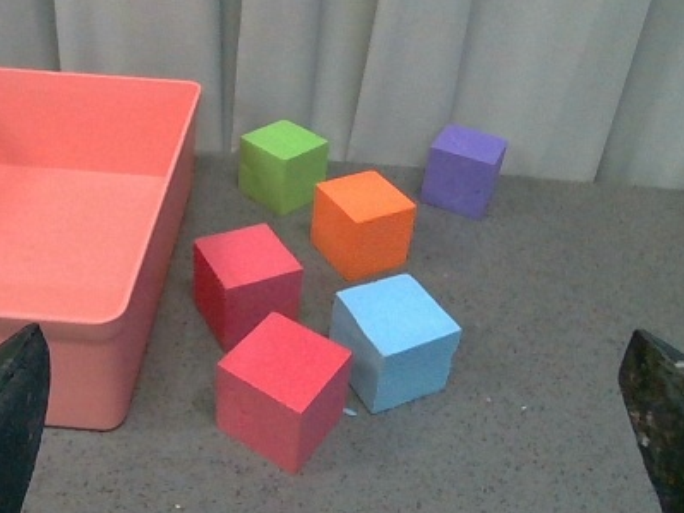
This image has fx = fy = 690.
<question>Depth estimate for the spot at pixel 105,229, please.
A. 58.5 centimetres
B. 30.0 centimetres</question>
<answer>A</answer>
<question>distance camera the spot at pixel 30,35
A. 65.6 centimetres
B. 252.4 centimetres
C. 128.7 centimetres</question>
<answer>A</answer>
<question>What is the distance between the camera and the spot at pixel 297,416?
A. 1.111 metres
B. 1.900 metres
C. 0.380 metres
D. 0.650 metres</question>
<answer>C</answer>
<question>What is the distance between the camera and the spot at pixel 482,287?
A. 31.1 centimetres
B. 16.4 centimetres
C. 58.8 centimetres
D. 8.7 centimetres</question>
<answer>C</answer>
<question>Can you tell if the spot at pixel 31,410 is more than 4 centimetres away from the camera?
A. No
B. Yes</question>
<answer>B</answer>
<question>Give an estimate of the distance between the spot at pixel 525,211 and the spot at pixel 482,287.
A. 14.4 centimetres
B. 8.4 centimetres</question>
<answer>A</answer>
